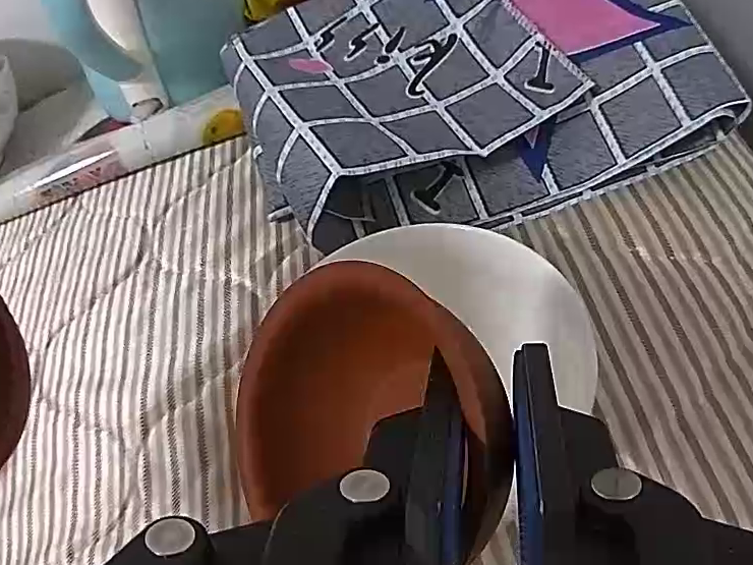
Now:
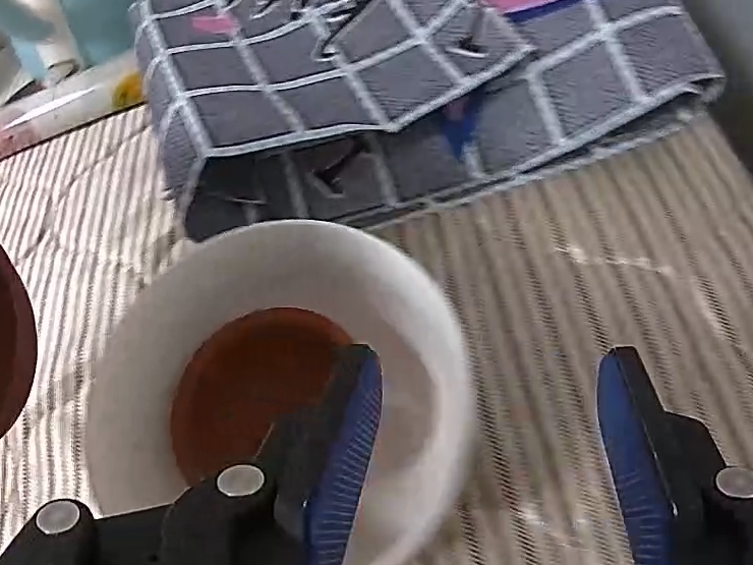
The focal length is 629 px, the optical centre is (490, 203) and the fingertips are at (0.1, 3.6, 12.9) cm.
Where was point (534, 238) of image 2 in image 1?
[607, 242]
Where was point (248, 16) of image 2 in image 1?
[341, 59]
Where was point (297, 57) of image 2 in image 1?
[392, 94]
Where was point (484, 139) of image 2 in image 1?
[557, 161]
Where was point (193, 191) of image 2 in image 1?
[321, 208]
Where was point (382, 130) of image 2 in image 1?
[473, 155]
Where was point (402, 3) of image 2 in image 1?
[479, 47]
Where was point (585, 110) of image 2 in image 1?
[640, 134]
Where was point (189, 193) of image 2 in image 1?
[318, 209]
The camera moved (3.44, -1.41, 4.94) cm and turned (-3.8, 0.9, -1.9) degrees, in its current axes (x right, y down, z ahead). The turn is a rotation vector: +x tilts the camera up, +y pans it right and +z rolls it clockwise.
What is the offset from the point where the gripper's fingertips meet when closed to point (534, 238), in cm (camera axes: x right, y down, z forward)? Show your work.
Same point in image 1: (607, 242)
Lens distortion: small
With the camera's turn undone = (607, 242) rotated by (3.8, -0.9, 1.9) degrees = (596, 204)
Disparity in x = 596 - 534 = 62 px
Pixels from centre = 596 - 490 = 106 px
Depth = (focal length * move right - pixels from centre * move ahead) / disparity = (629 * 3.44 - 106 * 4.94) / 62 = (2163.76 - 523.64) / 62 = 1640.12 / 62 = 26.5 cm
Right of the camera = (x - centre x) * depth / focal length = (534 - 490) * 26.5 / 629 = 1.9 cm
Down from the camera = (y - centre y) * depth / focal length = (238 - 203) * 26.5 / 629 = 1.5 cm
Offset = (right, down, depth) - fingertips = (1.9, 1.5, 26.5) - (0.1, 3.6, 12.9) = (1.8, -2.1, 13.6) cm
Would closing now pinch that exact spot? no
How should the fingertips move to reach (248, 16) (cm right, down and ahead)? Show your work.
Same point in image 1: (341, 59)
Lens distortion: too large to triangulate
Estimated depth ~ 29.5 cm
Right of the camera ~ -12.4 cm
Down from the camera ~ -9.6 cm
Offset = (right, down, depth) - fingertips = (-12.4, -9.6, 29.5) - (0.1, 3.6, 12.9) = (-12.5, -13.2, 16.6) cm
Would closing now pinch that exact spot? no
